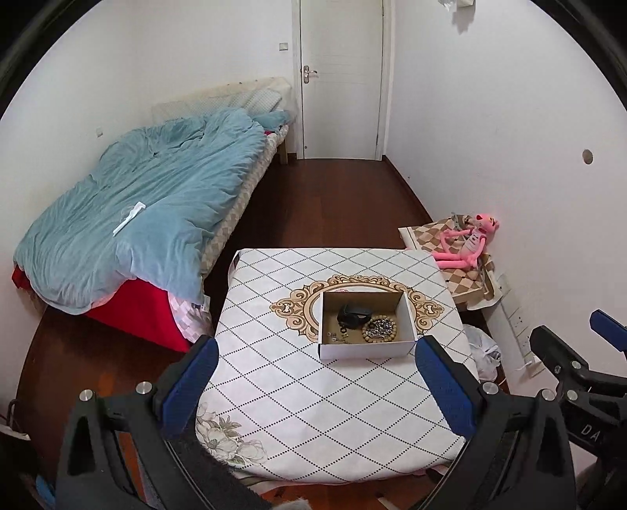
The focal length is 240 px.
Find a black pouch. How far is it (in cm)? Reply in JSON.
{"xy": [354, 315], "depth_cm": 47.2}
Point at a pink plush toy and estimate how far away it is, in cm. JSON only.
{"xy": [466, 245], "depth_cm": 90.2}
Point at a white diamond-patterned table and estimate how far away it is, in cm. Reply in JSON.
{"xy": [298, 400], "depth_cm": 38.8}
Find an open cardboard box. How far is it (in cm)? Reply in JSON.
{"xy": [367, 350], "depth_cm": 41.5}
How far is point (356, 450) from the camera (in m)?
0.316
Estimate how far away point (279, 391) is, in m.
0.401
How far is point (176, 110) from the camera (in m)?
1.760
